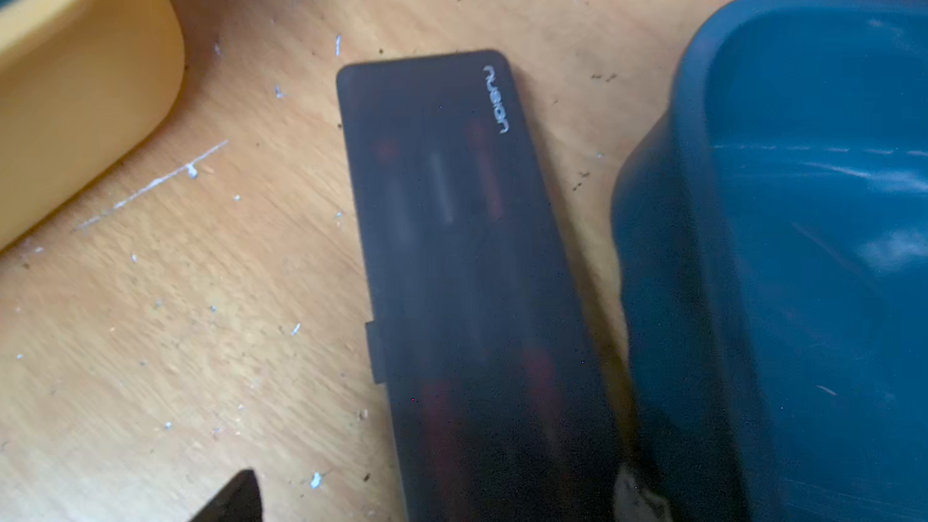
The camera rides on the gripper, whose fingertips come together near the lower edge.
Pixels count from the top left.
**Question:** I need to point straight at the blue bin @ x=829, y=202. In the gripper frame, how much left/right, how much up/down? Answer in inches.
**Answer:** 6.7 inches to the right, then 0.9 inches up.

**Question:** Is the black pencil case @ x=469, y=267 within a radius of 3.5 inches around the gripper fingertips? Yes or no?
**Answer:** Yes.

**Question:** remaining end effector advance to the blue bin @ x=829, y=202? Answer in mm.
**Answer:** 113 millimeters.

